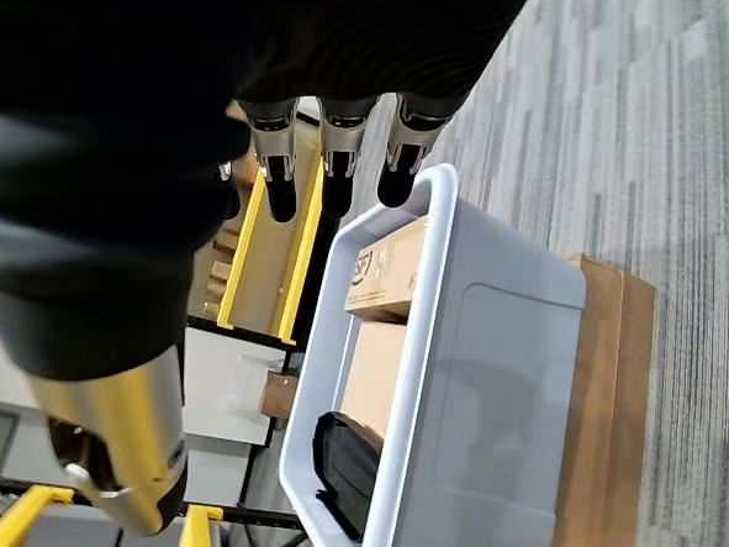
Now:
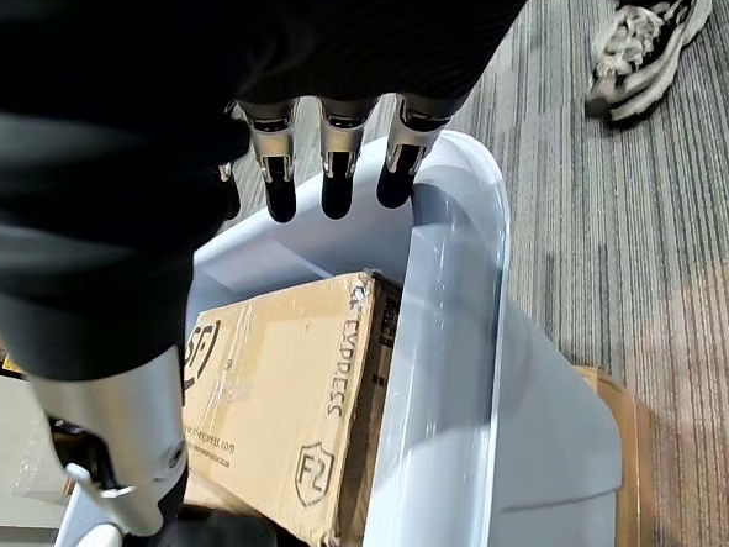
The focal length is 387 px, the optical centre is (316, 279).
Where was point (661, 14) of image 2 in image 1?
out of view
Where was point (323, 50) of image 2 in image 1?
on the gripper
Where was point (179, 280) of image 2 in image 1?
on the gripper
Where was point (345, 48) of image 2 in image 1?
on the gripper
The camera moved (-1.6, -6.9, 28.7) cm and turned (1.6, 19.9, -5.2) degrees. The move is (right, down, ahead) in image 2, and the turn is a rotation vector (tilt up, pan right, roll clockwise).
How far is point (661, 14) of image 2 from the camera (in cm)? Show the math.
Match in image 1: out of view, so can't triangulate
Depth ≈ 54.9 cm
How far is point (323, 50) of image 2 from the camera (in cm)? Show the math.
Match in image 1: it moves with the camera, so can't triangulate
Depth ≈ 6.5 cm
